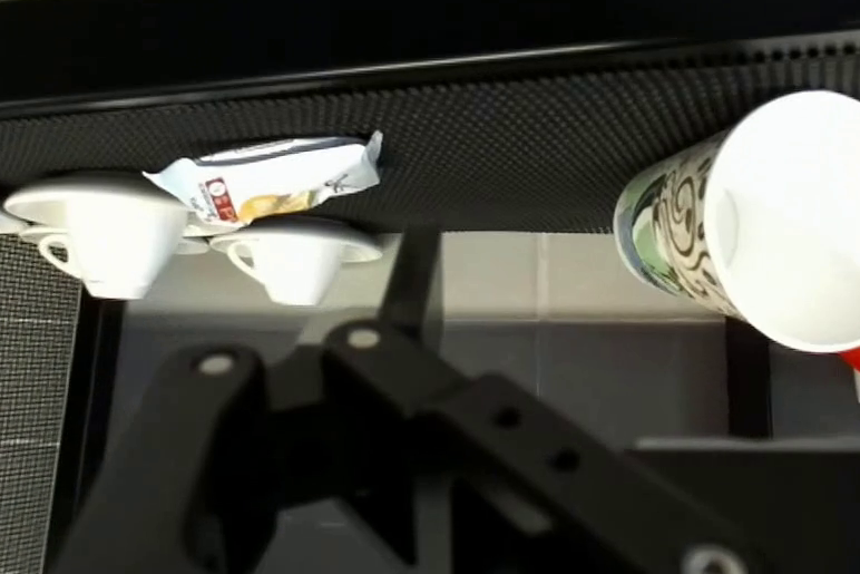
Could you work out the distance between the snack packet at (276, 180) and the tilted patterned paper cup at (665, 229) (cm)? 16.6cm.
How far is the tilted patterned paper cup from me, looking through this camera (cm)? 30.7cm.
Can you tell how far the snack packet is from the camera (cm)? 35.2cm.
